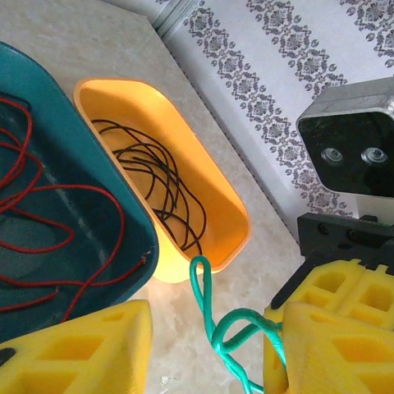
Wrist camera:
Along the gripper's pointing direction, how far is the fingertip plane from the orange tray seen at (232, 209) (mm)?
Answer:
313 mm.
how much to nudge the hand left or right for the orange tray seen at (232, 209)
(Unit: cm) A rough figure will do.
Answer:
2 cm to the right.
